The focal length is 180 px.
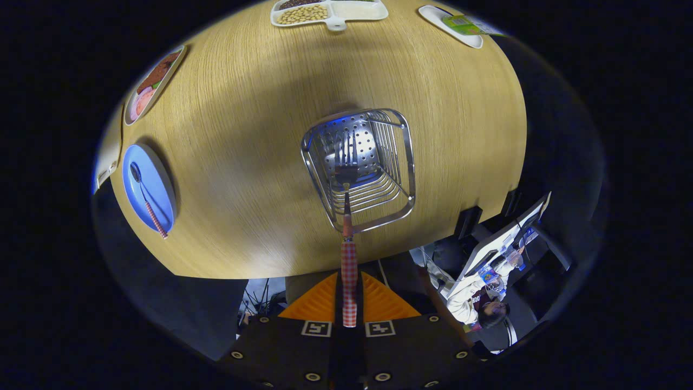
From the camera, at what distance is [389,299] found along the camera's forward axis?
93 mm

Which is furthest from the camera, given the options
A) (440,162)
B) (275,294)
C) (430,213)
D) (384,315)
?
(275,294)

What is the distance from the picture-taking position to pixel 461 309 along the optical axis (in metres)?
0.60

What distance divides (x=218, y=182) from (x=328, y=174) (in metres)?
0.16

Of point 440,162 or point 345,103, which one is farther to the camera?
point 440,162

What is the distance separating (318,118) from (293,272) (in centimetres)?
34.6

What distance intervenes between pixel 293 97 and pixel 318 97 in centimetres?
2.9

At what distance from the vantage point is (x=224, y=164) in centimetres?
19.1

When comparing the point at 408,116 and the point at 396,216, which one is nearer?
the point at 396,216

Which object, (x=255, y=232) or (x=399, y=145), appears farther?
(x=255, y=232)

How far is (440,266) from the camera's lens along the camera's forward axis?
87.9cm

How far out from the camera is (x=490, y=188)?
310mm

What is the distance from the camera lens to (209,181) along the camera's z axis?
7.81 inches

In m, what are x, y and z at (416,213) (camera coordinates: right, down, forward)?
(0.117, 0.023, 0.305)

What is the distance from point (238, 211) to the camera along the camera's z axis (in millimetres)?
237

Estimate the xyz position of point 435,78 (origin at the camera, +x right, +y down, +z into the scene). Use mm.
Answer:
(115, -195, 165)

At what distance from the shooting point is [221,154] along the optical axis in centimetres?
18.2

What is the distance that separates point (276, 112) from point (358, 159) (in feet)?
0.40

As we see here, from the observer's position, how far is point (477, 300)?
58.0cm

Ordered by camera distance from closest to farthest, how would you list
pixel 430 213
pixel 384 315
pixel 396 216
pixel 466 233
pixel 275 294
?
pixel 384 315
pixel 396 216
pixel 430 213
pixel 466 233
pixel 275 294

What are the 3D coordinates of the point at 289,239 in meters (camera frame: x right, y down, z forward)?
(-0.108, 0.075, 0.289)

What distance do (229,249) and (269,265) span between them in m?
0.09

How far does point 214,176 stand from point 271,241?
159mm
